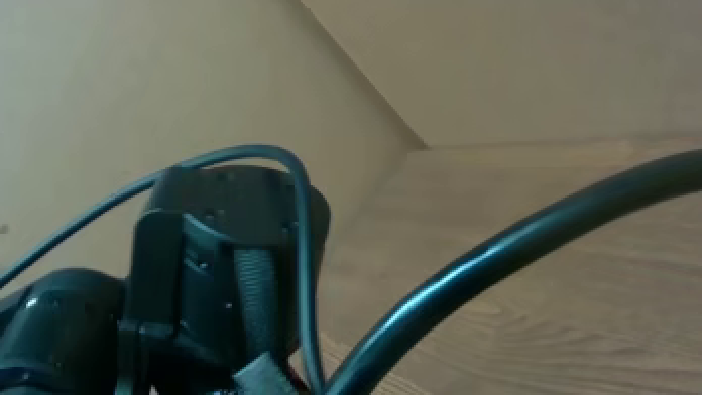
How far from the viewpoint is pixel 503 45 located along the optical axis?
0.82m

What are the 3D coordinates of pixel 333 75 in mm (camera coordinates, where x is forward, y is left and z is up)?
(1163, 33, 212)

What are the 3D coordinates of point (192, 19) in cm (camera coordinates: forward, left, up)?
(105.2, 25.5, 28.6)

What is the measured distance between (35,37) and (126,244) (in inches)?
13.25

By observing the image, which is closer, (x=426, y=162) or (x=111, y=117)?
(x=111, y=117)

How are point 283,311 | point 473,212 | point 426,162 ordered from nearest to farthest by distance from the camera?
1. point 283,311
2. point 473,212
3. point 426,162

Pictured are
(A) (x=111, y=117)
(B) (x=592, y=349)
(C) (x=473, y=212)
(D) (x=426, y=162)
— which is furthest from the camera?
(D) (x=426, y=162)

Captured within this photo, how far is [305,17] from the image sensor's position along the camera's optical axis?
113.2 cm

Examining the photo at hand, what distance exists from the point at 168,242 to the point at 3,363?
85mm

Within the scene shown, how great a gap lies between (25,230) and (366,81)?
0.62 m

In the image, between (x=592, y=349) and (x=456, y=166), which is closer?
(x=592, y=349)

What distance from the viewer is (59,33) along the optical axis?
967 millimetres

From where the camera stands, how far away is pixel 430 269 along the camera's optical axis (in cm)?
89.4

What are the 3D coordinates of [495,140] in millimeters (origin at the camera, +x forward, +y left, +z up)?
(1005, -213, 85)

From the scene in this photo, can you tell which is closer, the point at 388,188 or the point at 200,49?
the point at 200,49

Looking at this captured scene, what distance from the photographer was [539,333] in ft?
2.20

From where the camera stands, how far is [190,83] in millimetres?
1054

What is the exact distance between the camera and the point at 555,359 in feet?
2.07

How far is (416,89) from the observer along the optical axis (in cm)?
104.4

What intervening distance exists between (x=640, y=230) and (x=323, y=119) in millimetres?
613

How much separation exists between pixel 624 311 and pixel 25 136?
0.83 m

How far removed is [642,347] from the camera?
575 mm

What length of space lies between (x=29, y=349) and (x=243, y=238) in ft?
0.34
